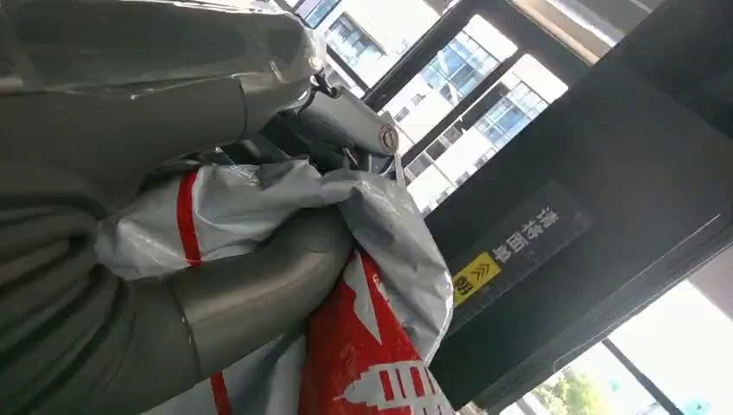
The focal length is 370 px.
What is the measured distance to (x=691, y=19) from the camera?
0.292 metres

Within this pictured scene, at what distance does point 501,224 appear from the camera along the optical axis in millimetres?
325

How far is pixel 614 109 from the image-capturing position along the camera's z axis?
30.3 centimetres

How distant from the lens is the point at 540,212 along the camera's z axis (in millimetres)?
315

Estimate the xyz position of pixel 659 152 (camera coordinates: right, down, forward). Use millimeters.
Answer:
(226, -45, 287)

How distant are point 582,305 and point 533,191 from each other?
100mm

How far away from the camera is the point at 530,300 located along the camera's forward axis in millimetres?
307

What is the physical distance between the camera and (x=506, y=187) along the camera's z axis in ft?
1.082

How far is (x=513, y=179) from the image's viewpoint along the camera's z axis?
33.0 cm

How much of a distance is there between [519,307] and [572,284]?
1.82 inches

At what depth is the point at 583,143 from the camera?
308mm

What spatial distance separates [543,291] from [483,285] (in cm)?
4.8

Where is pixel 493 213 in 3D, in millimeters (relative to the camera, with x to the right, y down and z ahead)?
(108, 3, 329)

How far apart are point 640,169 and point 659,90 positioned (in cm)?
6.7

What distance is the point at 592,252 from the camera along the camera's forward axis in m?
0.295

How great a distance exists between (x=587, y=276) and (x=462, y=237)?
0.340 ft

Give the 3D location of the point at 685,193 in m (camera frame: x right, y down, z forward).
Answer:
(0.237, -0.013, 0.278)

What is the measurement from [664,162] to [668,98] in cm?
5.1
